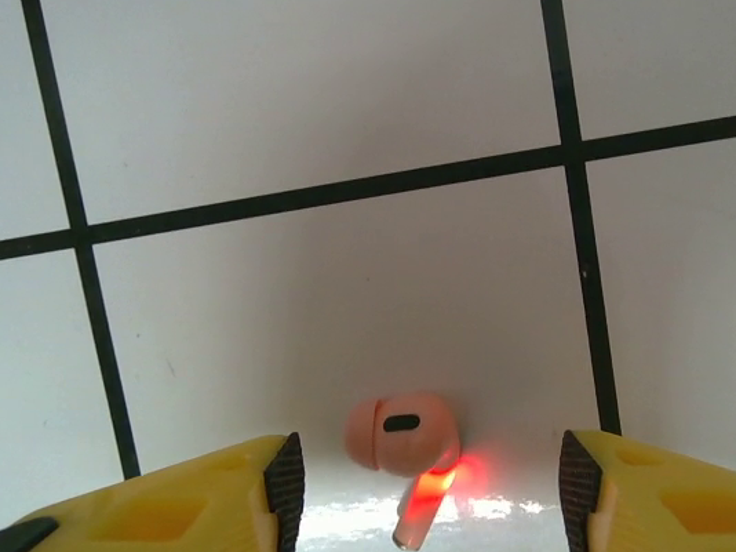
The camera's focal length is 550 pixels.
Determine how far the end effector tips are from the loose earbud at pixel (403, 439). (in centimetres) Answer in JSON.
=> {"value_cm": 0.7}
